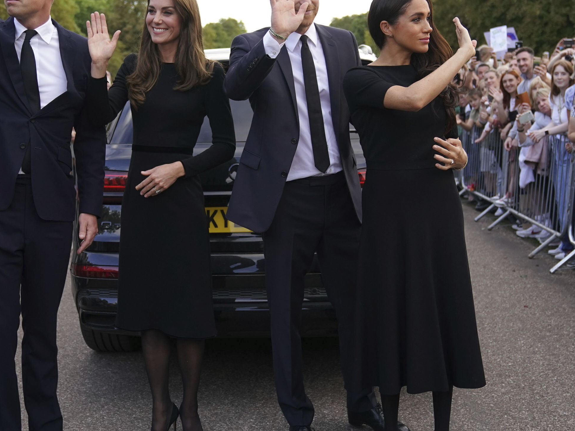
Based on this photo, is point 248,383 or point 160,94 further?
point 248,383

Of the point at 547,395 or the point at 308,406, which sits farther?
the point at 547,395

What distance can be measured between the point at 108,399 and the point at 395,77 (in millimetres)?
2464

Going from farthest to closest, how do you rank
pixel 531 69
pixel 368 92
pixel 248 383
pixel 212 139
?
pixel 531 69, pixel 248 383, pixel 212 139, pixel 368 92

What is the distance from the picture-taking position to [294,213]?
411cm

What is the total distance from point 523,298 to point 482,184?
589cm

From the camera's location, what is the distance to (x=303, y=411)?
4.19m

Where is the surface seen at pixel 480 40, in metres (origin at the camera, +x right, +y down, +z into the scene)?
(12.99, -11.89, 60.32)

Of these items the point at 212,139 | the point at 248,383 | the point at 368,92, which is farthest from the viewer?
the point at 248,383

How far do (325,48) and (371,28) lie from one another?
37 centimetres

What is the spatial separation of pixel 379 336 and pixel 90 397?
193 cm

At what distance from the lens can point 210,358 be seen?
5706 mm

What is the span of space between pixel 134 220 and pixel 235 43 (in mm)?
972

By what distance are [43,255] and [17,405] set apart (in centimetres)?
67

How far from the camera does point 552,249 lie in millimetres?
9690

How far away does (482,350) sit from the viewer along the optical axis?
5974mm

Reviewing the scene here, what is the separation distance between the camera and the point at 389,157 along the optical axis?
149 inches

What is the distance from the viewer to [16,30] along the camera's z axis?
3.80 m

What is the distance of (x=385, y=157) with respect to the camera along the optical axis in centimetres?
381

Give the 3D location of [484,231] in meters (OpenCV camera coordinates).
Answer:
(2.45, 0.19, 11.28)

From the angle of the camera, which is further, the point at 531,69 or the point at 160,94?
the point at 531,69

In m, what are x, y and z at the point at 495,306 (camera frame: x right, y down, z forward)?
(1.65, 0.72, 7.21)

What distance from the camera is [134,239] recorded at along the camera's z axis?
13.7 ft
